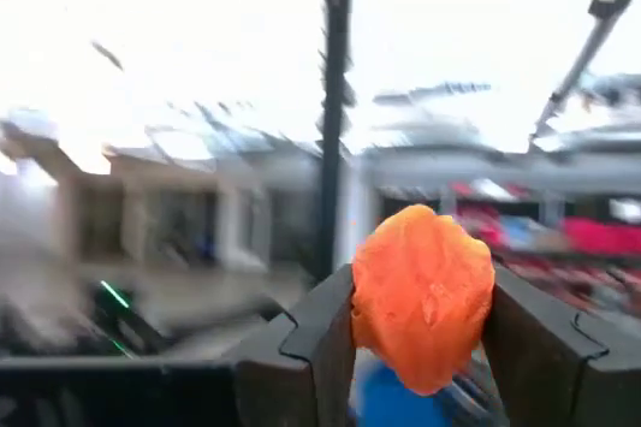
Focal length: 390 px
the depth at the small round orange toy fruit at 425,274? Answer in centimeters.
I'd estimate 8.7 centimeters.
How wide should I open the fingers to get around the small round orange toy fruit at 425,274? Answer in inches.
It's about 1.4 inches across.
